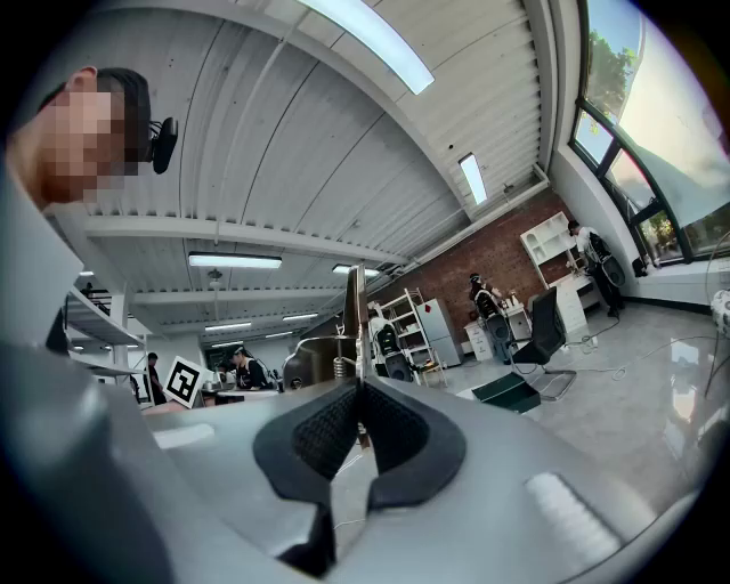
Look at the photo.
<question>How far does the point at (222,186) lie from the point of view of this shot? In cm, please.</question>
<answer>121.1 centimeters</answer>
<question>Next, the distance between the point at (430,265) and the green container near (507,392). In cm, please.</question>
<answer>380.7 centimeters</answer>
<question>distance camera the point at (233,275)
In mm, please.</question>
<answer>2578 millimeters</answer>
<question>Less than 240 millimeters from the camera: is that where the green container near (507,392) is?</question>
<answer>No</answer>
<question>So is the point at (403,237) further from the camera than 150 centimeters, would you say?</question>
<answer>Yes</answer>
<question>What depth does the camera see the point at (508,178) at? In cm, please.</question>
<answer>227.2 centimeters</answer>
